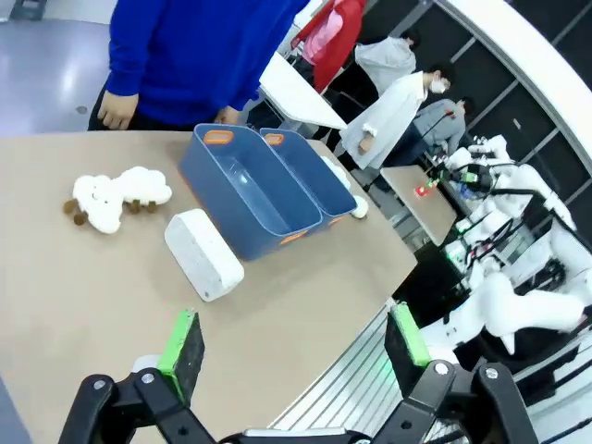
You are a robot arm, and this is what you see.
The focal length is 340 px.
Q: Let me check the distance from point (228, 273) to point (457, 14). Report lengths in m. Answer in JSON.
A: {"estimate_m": 4.44}
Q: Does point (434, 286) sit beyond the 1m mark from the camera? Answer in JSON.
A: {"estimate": true}
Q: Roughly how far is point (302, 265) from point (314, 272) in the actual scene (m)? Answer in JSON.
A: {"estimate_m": 0.03}
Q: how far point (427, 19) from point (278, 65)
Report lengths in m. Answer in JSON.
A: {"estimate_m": 3.15}
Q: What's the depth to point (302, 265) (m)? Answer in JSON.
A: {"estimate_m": 0.72}
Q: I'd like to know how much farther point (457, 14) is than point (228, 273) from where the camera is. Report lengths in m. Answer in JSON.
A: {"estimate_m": 2.79}
